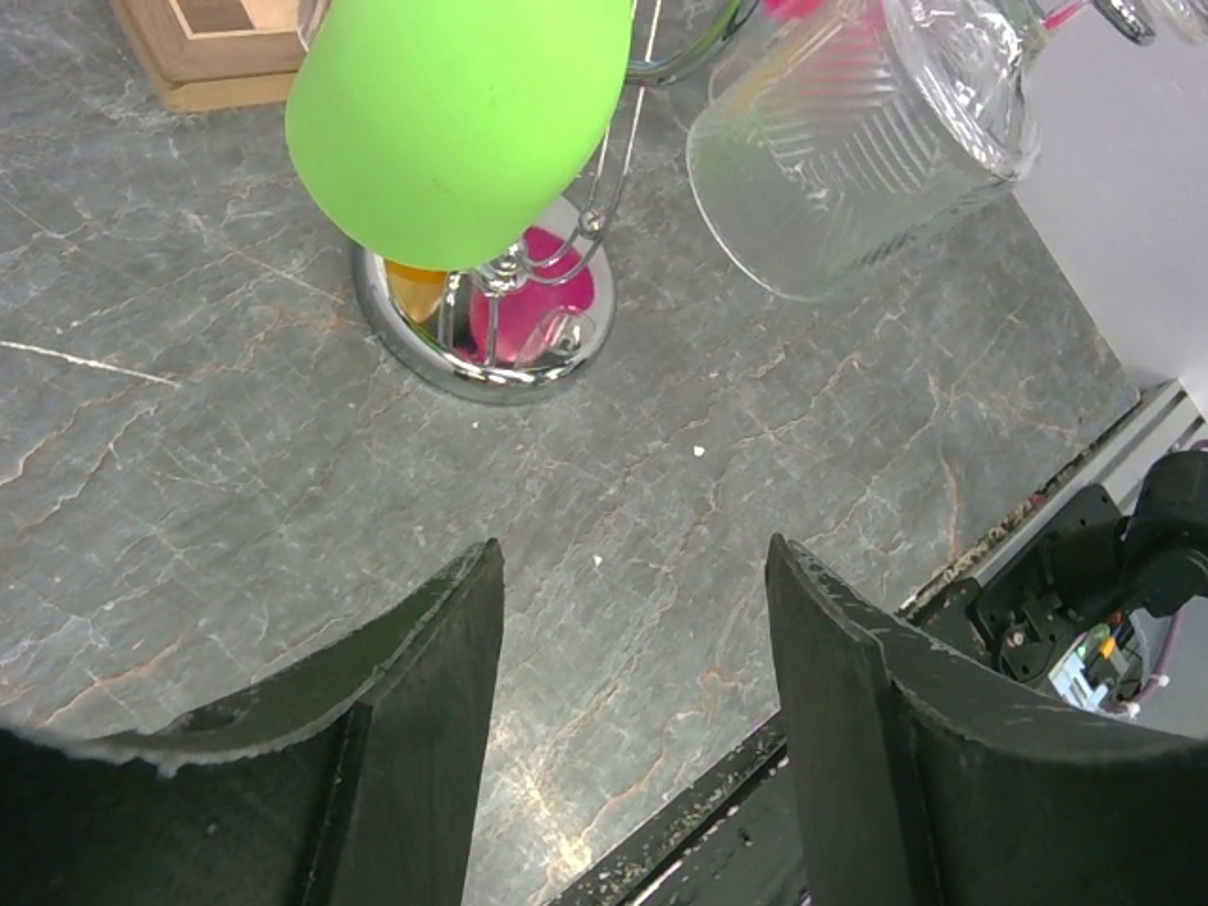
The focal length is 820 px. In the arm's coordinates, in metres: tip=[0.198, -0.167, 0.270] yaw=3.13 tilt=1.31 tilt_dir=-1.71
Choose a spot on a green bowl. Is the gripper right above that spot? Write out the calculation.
Green bowl: at (453, 95)
Spot straight below the gripper: (392, 704)
Gap right in the image ≈ -0.039 m (as if seen from straight overhead; perspective puts the point's pixel right of the landing spot)
Gap up in the image ≈ 0.113 m
Image right, in the arm's axes = (cos(yaw), sin(yaw)) = (cos(3.13), sin(3.13)) = (-1.000, 0.012)
Image up, in the arm's axes = (-sin(yaw), cos(yaw)) = (-0.012, -1.000)
Move = gap right × image right + gap up × image up = -0.039 × (-1.000, 0.012) + 0.113 × (-0.012, -1.000) = (0.038, -0.113) m
New position = tip + move = (0.198, -0.167) + (0.038, -0.113) = (0.236, -0.280) m
Length of the move = √(0.038² + (-0.113)²) = 0.119 m
Lined up (within 0.02 m)? 0.119 ≥ 0.02, so no
